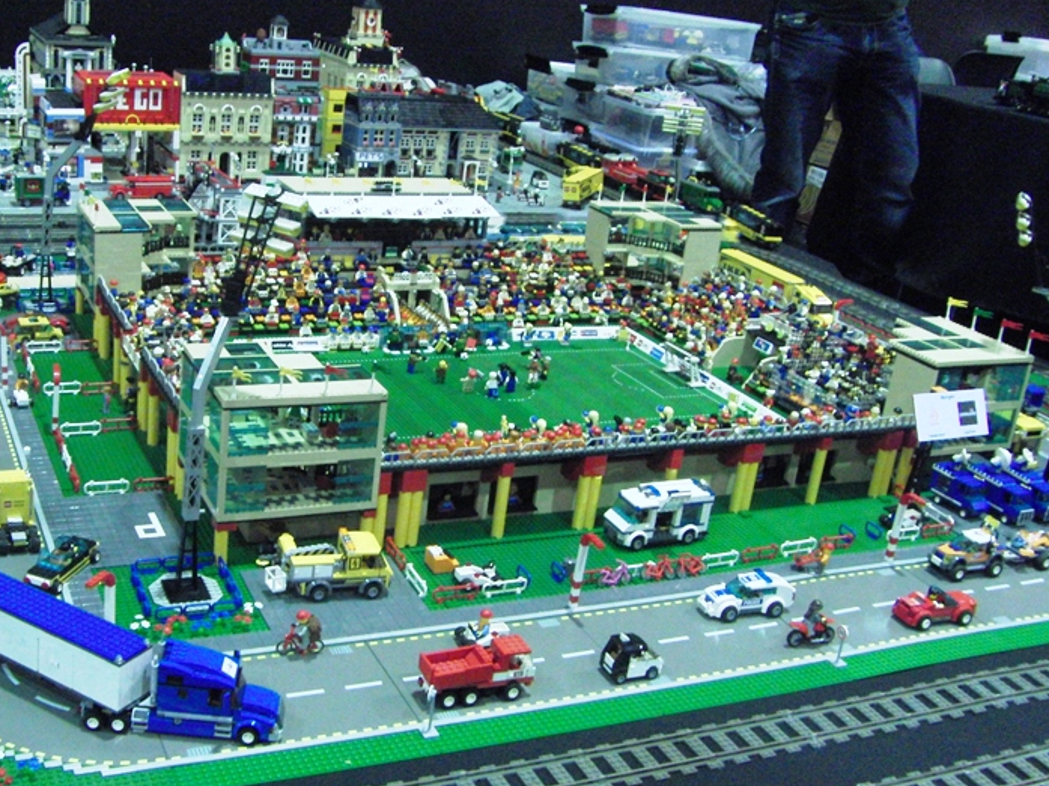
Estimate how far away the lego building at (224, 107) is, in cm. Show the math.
Endpoints: (225, 34), (225, 174)
Real span ≈ 38.9 cm
Apparent span = 174 - 34 = 140 px
Focal length ≈ 1330 px
Depth = focal length × real span / apparent span = 1330 × 38.9 / 140 = 369.6 cm
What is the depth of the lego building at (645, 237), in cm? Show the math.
Endpoints: (584, 232), (721, 248)
Real span ≈ 27.6 cm
Apparent span = √((721 - 584)² + (248 - 232)²) = 138 px
Depth = focal length × real span / apparent span = 1330 × 27.6 / 138 = 266.0 cm
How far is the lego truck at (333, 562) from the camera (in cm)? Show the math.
Endpoints: (264, 570), (389, 562)
Real span ≈ 14.6 cm
Apparent span = √((389 - 264)² + (570 - 562)²) = 125 px
Depth = focal length × real span / apparent span = 1330 × 14.6 / 125 = 155.3 cm
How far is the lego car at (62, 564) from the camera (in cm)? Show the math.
Endpoints: (35, 586), (92, 539)
Real span ≈ 8.5 cm
Apparent span = √((92 - 35)² + (586 - 539)²) = 74 px
Depth = focal length × real span / apparent span = 1330 × 8.5 / 74 = 152.8 cm
